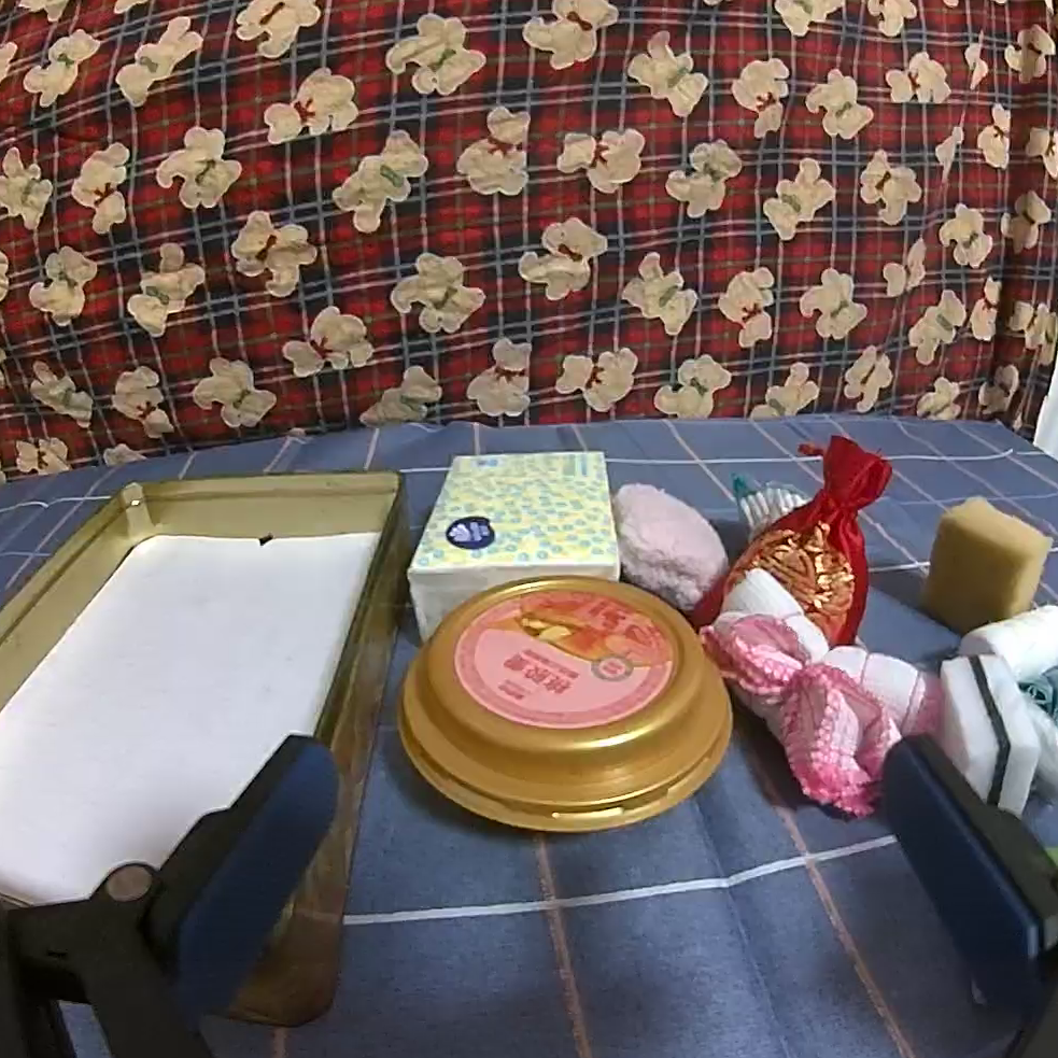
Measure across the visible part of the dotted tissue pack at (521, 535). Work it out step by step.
Actual size ≈ 9.2 cm
Edge pixels: (415, 551), (614, 522)
Size in pixels = sqrt((614 - 415)^2 + (551 - 522)^2) = 201 px
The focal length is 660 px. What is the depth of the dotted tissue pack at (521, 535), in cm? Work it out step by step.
Distance from the camera = focal length * actual size / size in pixels = 660 * 9.2 / 201 = 30.2 cm
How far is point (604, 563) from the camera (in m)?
0.280
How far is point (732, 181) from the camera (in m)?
0.519
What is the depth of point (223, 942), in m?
0.064
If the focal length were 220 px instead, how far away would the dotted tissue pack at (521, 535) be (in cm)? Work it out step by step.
Distance from the camera = focal length * actual size / size in pixels = 220 * 9.2 / 201 = 10.1 cm
